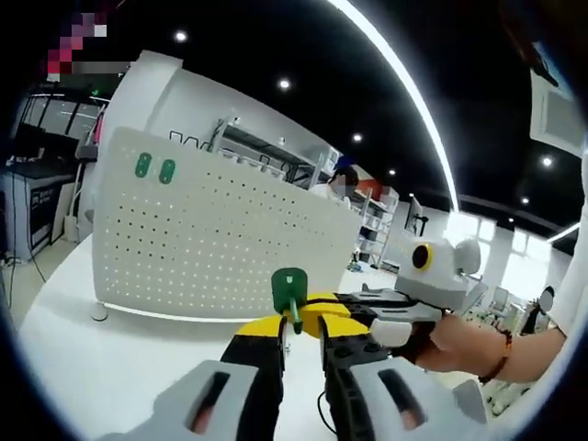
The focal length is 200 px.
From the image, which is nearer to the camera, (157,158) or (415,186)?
(157,158)

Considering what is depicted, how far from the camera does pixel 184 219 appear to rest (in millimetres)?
324

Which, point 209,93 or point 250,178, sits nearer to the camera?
point 250,178

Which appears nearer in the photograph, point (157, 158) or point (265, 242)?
point (157, 158)

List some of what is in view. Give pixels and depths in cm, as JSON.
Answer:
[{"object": "pegboard", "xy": [221, 238], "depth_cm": 37.9}]

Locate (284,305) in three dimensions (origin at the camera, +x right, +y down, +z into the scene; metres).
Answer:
(-0.011, 0.059, 0.134)

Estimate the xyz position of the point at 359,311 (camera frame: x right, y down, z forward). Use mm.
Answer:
(44, 63, 127)

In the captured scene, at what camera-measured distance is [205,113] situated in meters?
2.19

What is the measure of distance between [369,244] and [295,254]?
4.42 metres

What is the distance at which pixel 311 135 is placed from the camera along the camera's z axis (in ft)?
11.13

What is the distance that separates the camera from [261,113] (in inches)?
106.29

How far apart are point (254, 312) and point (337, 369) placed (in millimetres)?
480

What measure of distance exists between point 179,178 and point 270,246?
25.4cm

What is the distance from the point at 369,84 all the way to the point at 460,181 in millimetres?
3266

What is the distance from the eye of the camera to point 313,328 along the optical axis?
0.412 feet

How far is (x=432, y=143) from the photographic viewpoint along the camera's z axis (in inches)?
104.68

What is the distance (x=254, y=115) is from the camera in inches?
103.91

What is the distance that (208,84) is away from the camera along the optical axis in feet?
6.76
